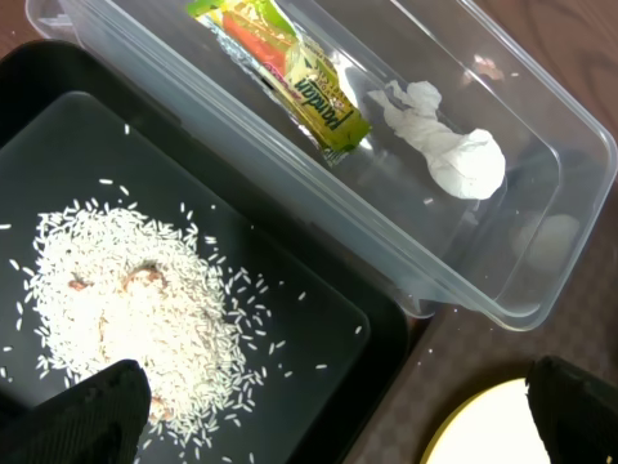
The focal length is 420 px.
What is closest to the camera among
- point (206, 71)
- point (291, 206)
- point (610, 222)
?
point (291, 206)

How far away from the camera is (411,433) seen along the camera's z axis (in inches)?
11.29

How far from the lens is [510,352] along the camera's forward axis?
31.3cm

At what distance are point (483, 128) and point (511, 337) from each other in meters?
0.163

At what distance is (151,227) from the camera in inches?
10.42

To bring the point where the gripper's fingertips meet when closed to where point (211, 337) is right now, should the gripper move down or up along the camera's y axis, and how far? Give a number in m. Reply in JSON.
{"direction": "down", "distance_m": 0.031}

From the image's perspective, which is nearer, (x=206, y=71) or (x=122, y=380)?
(x=122, y=380)

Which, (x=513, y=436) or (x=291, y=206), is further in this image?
(x=513, y=436)

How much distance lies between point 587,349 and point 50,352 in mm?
388

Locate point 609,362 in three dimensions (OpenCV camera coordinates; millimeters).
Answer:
(253, 110, 333)

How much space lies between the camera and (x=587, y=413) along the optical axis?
0.072 meters

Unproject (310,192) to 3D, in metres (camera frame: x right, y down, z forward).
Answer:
(0.001, -0.019, 0.206)

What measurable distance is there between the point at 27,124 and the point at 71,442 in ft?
0.808

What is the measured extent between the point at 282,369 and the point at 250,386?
0.022m

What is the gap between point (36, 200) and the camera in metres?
0.253

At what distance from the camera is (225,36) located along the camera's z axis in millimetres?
269

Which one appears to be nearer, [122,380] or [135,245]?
[122,380]

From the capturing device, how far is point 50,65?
0.241 m

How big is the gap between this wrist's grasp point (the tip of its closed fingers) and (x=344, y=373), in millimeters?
198

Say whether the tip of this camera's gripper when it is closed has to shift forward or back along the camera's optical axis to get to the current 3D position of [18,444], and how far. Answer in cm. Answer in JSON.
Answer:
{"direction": "back", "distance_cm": 3.3}

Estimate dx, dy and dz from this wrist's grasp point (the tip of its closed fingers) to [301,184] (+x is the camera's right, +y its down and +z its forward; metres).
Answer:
(-0.008, -0.057, 0.108)

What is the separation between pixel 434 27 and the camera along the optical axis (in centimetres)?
24.0

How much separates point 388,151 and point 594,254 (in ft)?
0.684

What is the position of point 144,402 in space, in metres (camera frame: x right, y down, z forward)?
(-0.038, 0.039, 0.098)

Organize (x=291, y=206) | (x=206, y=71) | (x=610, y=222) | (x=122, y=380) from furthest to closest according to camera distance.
(x=610, y=222)
(x=206, y=71)
(x=291, y=206)
(x=122, y=380)

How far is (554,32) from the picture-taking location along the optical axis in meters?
0.364

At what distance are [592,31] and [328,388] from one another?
40.2 cm
